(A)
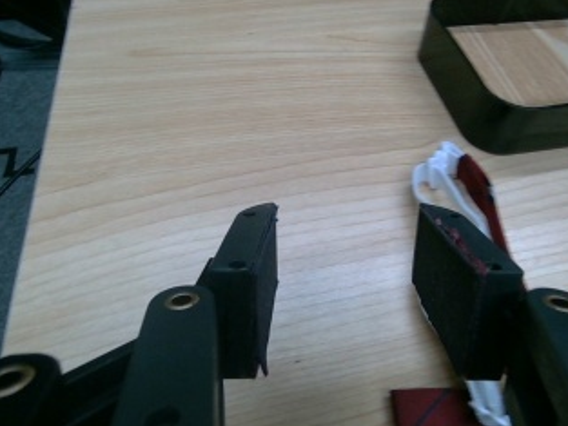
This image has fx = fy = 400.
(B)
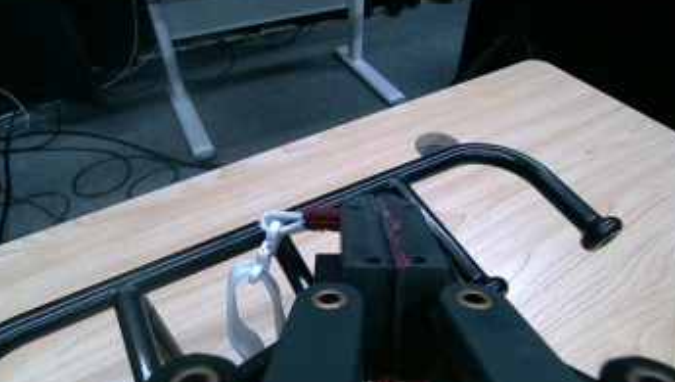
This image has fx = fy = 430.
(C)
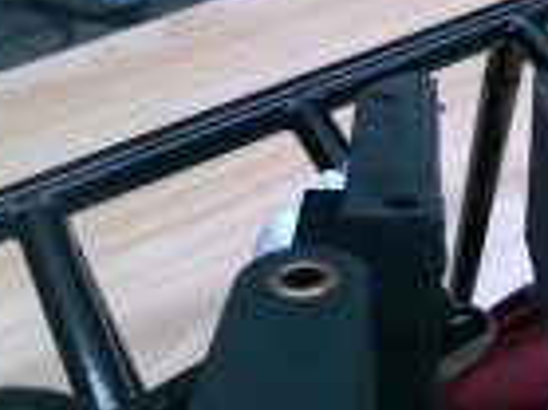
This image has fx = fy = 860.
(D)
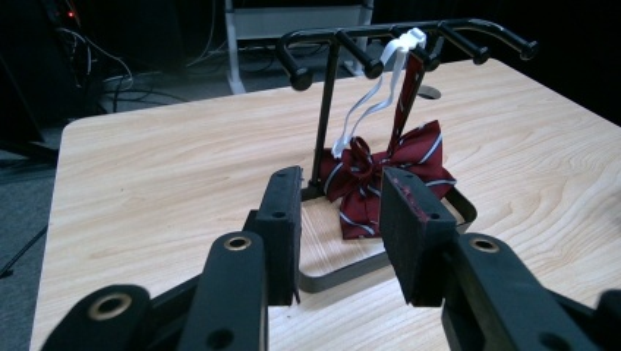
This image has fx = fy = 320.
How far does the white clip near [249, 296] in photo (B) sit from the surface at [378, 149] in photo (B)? Looks like 21.0cm.
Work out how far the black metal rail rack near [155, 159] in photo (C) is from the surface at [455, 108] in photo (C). The distance is about 27.4cm.
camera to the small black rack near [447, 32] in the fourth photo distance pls Depth: 23.9cm.
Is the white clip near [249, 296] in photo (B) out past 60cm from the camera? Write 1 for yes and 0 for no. 0
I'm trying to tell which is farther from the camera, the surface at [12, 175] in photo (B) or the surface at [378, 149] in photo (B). I think the surface at [12, 175] in photo (B).
